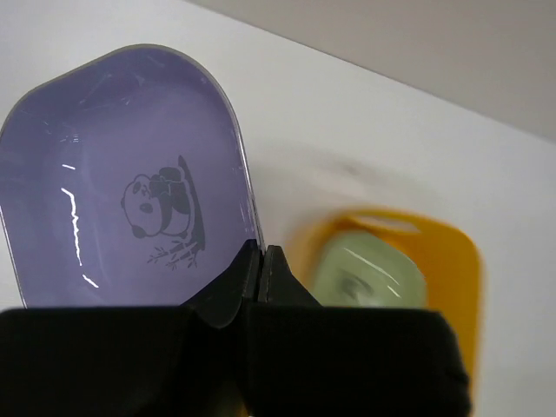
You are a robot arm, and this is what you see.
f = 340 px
Which one's nearer, point 50,301 or point 479,281? Format: JSON
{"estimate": "point 50,301"}

How much distance separates the camera from the lilac plate at 122,191 in centimetres? Format: JSON
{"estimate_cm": 19.2}

How much is the distance from point 50,301 to the lilac plate at 122,191 in centimetres? Format: JSON
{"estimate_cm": 7.3}

Verify: point 440,212 has smaller depth from the camera than point 65,219. Format: JSON
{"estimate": false}

